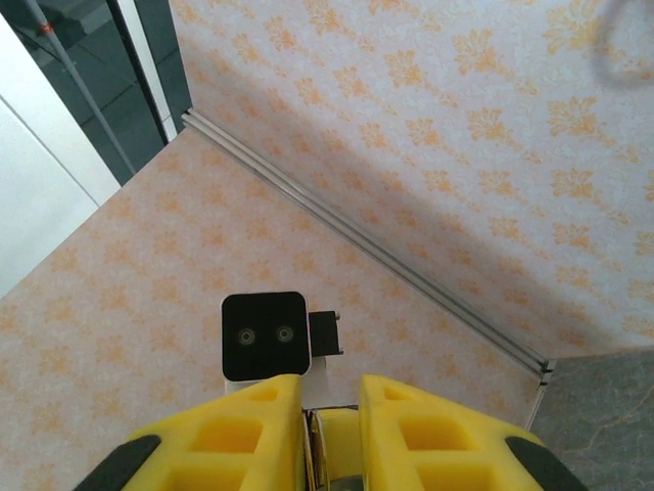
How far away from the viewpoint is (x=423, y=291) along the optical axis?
85.5 centimetres

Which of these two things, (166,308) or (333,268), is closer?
(166,308)

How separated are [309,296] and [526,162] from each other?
489 millimetres

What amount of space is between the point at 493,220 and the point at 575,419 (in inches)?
13.85

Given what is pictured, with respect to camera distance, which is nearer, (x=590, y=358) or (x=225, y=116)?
(x=590, y=358)

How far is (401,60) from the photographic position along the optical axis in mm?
481

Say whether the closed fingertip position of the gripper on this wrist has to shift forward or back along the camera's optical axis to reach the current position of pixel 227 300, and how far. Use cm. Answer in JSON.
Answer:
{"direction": "forward", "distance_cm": 9.9}

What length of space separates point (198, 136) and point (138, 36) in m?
1.54

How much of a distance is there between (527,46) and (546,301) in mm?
453

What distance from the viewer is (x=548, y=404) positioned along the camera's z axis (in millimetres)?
717

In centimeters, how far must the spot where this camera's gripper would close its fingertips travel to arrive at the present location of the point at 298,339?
10.1

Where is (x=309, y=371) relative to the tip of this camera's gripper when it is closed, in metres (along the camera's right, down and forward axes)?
(-0.011, 0.026, 0.095)

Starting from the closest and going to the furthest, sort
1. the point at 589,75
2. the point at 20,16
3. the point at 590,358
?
the point at 589,75, the point at 590,358, the point at 20,16

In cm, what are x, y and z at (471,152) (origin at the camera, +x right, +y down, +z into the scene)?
(18.6, -11.8, 52.7)

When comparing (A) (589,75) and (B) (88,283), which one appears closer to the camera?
(A) (589,75)

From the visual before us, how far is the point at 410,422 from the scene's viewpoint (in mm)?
70

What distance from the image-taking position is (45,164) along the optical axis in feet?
6.69

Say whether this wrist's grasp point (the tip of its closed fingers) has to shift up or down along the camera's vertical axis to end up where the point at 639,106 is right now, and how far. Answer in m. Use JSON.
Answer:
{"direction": "up", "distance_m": 0.160}

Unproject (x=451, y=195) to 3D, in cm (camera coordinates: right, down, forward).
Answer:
(18.6, -7.2, 61.9)

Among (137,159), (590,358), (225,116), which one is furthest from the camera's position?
(137,159)

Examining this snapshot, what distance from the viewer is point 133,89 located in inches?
109.37

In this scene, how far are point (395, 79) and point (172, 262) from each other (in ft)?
1.83

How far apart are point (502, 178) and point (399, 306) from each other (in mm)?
398

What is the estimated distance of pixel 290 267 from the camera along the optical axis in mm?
840

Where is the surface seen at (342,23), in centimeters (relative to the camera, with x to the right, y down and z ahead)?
(1.4, -26.9, 48.8)

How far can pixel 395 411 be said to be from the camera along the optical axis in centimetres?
7.2

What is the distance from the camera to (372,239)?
866 mm
